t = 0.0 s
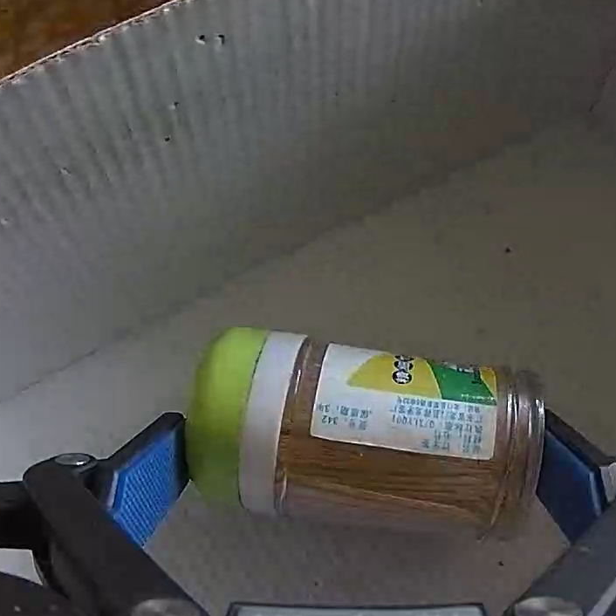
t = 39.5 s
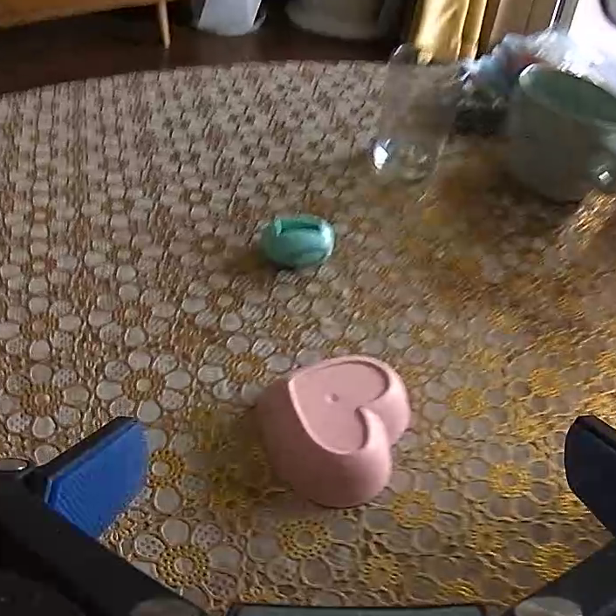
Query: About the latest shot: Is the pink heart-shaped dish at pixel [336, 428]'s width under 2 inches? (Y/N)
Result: N
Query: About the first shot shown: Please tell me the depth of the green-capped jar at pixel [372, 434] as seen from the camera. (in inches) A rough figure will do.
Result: It's 5 inches away.
